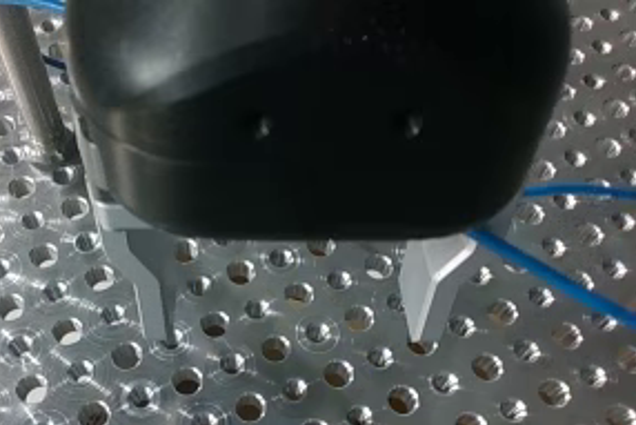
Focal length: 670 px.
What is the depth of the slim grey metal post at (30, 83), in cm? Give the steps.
Real span ≈ 1.1 cm
Edge pixels: (13, 90), (46, 78)
Span in pixels = √((46 − 13)² + (90 − 78)²) = 35 px
Depth = focal length × real span / span in pixels = 670 × 1.1 / 35 = 21.1 cm
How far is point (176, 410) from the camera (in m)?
0.195
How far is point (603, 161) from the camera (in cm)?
24.0
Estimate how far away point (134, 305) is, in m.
0.211
